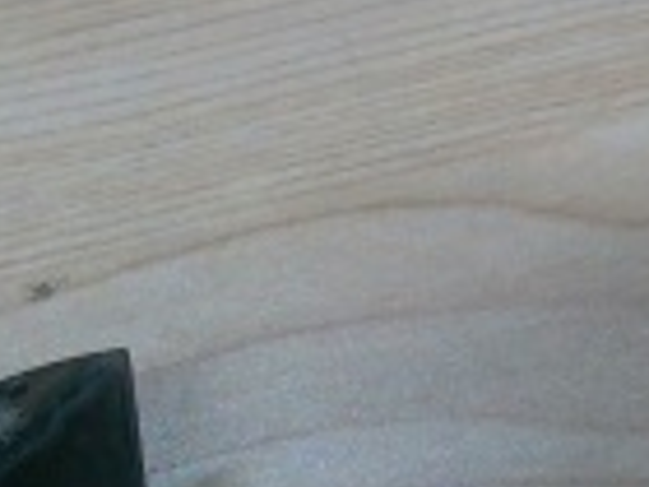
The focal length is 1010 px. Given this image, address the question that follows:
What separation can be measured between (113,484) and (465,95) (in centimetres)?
6.8

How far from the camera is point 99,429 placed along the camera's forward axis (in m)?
0.082

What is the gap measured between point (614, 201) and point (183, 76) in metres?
0.057

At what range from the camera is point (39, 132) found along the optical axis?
0.136 m

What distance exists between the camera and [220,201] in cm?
12.5

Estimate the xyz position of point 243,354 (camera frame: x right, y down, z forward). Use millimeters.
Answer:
(-8, 12, 114)

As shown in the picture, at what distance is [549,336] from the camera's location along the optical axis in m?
0.108

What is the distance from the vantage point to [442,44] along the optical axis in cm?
13.2

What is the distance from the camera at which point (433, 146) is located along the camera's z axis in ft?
0.407

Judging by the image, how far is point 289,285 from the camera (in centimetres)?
11.8

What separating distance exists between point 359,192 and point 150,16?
1.58 inches

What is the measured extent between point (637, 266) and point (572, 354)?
0.013 m

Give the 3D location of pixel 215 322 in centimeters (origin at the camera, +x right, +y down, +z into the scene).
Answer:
(-1.2, 0.9, 11.7)

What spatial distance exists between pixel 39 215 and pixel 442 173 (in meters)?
0.048

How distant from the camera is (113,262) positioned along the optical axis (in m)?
0.123

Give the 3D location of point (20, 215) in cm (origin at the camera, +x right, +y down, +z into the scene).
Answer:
(-3.5, -0.3, 12.9)

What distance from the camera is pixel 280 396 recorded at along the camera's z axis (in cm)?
11.1

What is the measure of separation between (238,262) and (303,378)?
17 mm
